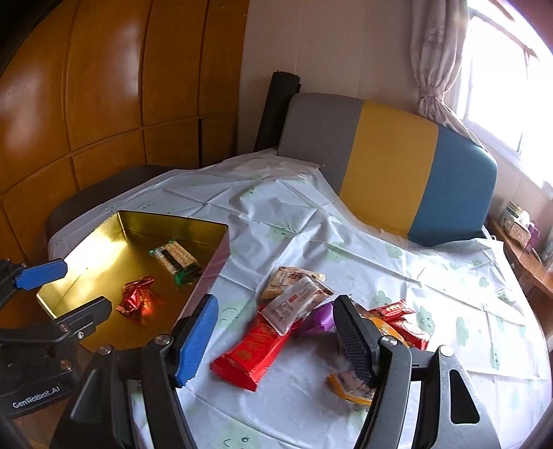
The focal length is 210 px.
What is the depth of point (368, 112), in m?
0.770
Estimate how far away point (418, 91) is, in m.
0.729
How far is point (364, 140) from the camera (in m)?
0.814
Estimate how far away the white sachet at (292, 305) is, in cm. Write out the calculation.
True size ≈ 8.9 cm
Edge pixels: (270, 324), (323, 281)
Apparent size = √((323 − 270)² + (324 − 281)²) = 68 px
Depth = focal length × true size ÷ apparent size = 210 × 8.9 ÷ 68 = 27.5 cm
